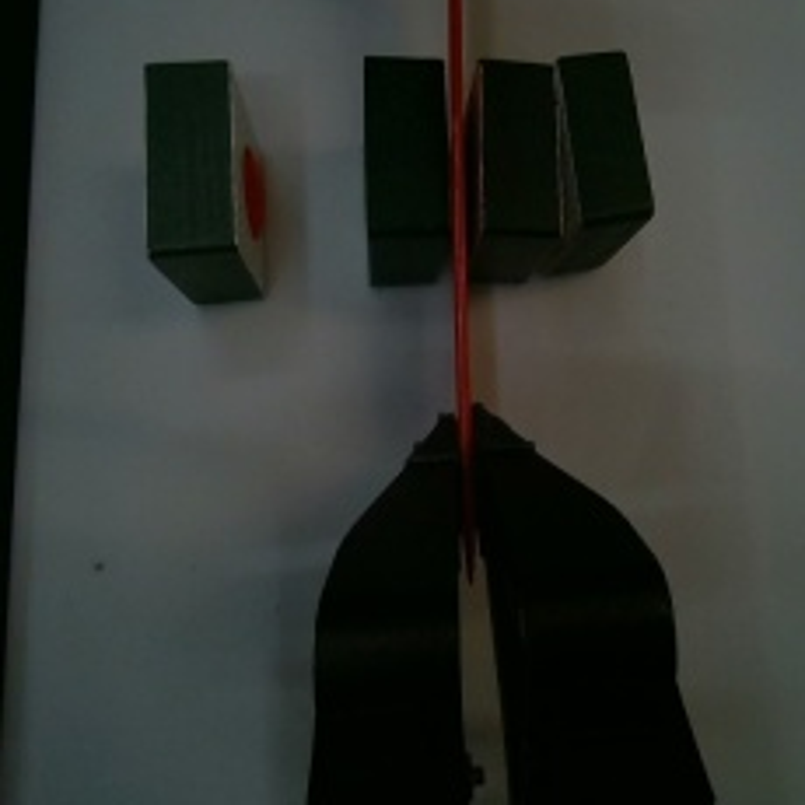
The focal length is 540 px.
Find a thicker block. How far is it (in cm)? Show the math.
Location: (603, 176)
Opposite edges: (561, 161), (645, 164)
Size in the image = √((645 - 561)² + (164 - 161)²) = 84 px
Actual size ≈ 2.0 cm
Depth = focal length × actual size / size in the image = 540 × 2.0 / 84 = 12.9 cm
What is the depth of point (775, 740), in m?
0.153
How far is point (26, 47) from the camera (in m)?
0.152
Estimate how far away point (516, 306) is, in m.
0.159
